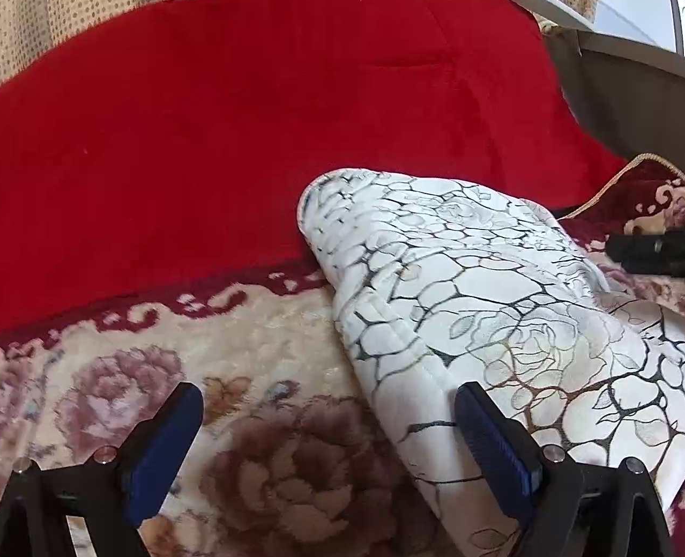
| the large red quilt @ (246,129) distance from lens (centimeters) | 40.8 |
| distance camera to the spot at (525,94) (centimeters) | 48.0 |
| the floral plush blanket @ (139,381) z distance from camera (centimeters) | 23.8 |
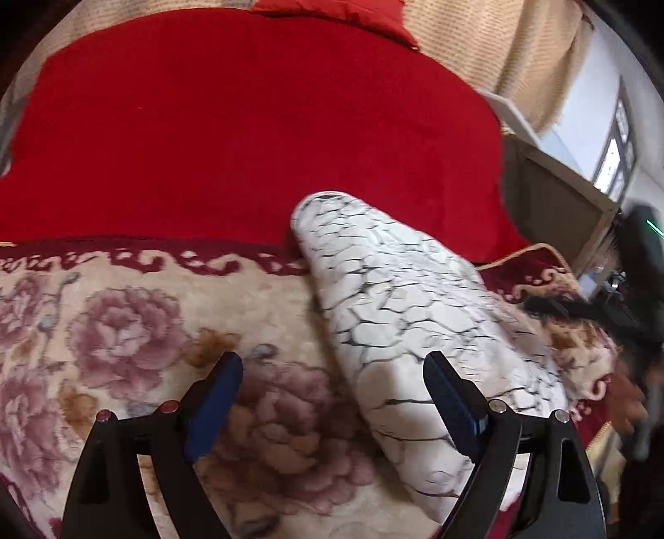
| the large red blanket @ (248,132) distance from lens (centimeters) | 35.7 |
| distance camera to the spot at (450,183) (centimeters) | 50.0 |
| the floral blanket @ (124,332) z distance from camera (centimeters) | 18.8 |
